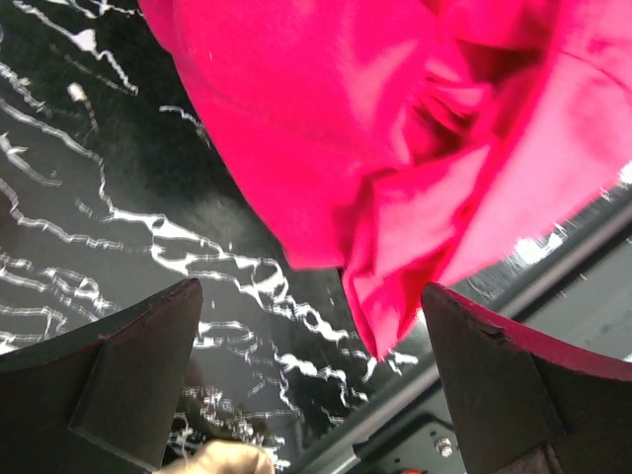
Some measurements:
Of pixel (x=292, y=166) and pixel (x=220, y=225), pixel (x=292, y=166) is higher.
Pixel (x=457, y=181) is 4.4 centimeters above the table.
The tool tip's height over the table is 6.4 centimeters.
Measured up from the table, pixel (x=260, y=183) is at 2.5 centimeters.
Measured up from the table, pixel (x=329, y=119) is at 5.4 centimeters.
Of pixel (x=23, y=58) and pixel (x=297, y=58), pixel (x=23, y=58) is lower.
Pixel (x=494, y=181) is 4.8 centimeters above the table.
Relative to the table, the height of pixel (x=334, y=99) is 5.6 centimeters.
